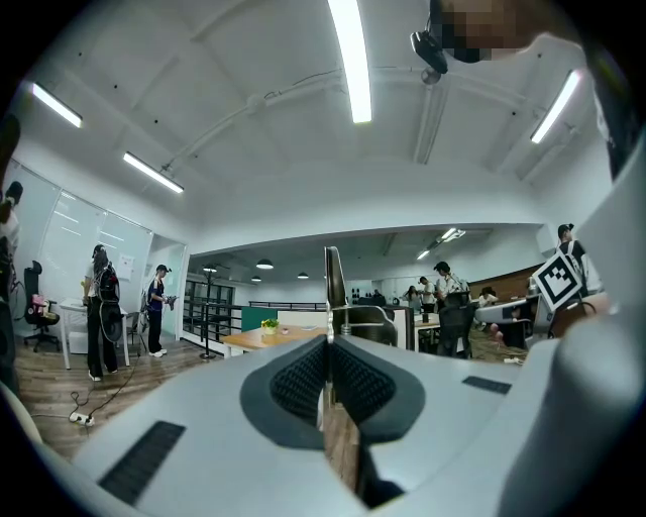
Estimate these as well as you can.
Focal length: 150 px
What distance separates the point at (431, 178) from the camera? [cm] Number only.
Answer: 208.9
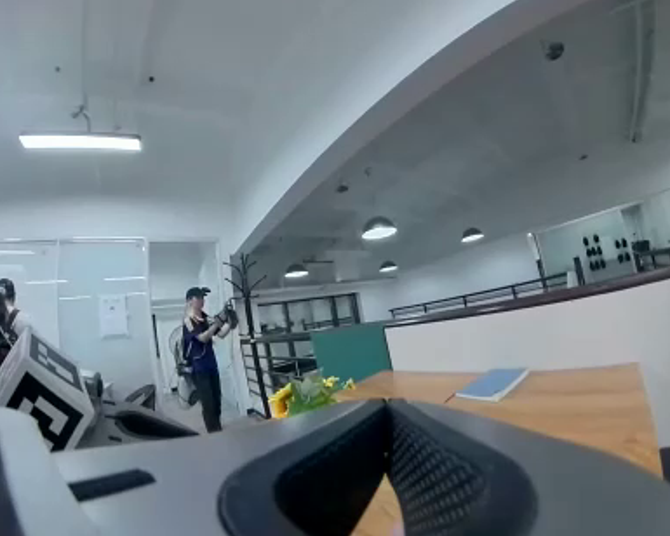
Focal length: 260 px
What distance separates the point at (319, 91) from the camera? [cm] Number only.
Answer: 179.5
